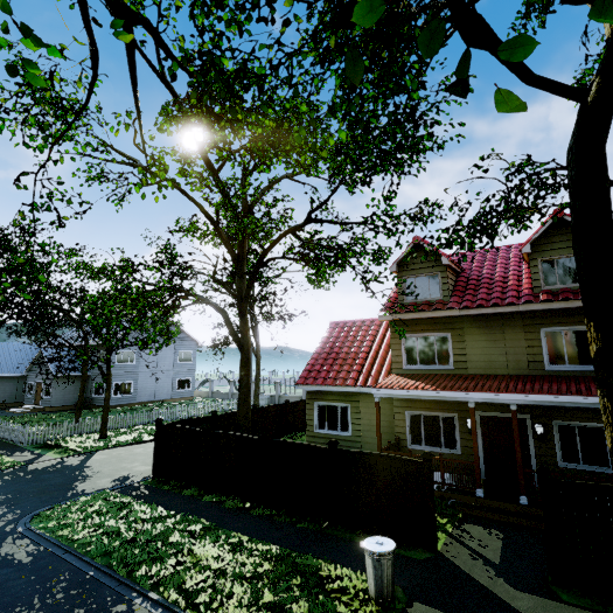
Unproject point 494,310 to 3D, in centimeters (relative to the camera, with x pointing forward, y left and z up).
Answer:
(1310, -672, -8)

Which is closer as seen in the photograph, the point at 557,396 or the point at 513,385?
the point at 557,396

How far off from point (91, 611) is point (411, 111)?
11034 millimetres

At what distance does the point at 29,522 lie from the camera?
12.2m

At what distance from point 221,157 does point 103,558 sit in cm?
1045

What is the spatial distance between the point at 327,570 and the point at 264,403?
3052cm

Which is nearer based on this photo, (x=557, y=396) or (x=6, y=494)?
(x=557, y=396)

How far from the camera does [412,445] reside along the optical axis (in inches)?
585

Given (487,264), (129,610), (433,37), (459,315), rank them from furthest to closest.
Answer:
1. (487,264)
2. (459,315)
3. (129,610)
4. (433,37)

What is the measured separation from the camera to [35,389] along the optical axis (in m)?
38.4

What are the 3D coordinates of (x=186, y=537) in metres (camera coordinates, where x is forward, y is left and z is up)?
(10.31, 3.09, -5.96)

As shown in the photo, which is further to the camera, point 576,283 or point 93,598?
point 576,283

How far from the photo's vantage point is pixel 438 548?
961 cm

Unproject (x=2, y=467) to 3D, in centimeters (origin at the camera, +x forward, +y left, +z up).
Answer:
(1830, 1391, -731)

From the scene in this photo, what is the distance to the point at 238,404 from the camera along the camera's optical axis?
17.4 m

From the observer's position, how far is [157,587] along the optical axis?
863cm

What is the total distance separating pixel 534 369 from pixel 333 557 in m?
8.74

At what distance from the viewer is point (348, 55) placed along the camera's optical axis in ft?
5.71

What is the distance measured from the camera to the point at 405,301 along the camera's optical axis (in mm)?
15541

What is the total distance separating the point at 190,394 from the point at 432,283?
3593 cm

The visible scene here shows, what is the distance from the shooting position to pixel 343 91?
17.6 ft

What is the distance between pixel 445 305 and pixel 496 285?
80.8 inches

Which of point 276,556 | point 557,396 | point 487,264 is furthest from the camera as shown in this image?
point 487,264
